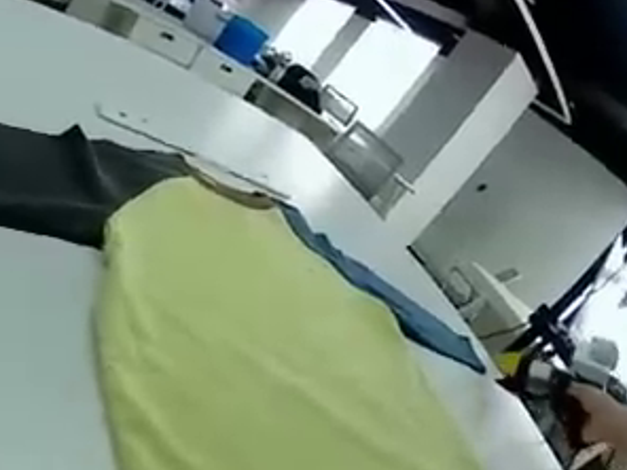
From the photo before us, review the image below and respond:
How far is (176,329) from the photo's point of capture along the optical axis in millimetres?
240

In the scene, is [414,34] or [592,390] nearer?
[592,390]

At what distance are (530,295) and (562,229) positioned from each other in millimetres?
802

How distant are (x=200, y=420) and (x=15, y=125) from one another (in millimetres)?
287

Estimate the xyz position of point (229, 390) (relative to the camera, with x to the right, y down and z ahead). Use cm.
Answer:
(-4.4, 8.4, 23.0)

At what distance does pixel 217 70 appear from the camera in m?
2.363

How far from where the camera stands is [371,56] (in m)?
5.753

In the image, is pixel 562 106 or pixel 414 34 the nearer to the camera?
pixel 562 106

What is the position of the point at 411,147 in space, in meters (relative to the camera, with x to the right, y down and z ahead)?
(1.012, -0.896, 4.414)

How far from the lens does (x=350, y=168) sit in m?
3.094

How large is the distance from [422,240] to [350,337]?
16.513 feet

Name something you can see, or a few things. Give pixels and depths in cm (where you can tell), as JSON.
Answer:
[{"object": "thin pale sheet", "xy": [168, 128], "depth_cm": 54.4}, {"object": "blue sleeve", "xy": [401, 297]}, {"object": "garment", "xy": [263, 420], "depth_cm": 23.0}]

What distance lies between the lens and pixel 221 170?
1.793 ft

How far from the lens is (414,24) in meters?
5.342

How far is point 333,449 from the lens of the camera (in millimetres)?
251

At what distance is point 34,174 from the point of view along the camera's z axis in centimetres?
26.5

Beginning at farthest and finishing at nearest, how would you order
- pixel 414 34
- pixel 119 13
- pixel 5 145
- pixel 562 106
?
1. pixel 414 34
2. pixel 562 106
3. pixel 119 13
4. pixel 5 145

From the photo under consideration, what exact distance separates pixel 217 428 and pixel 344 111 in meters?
4.689
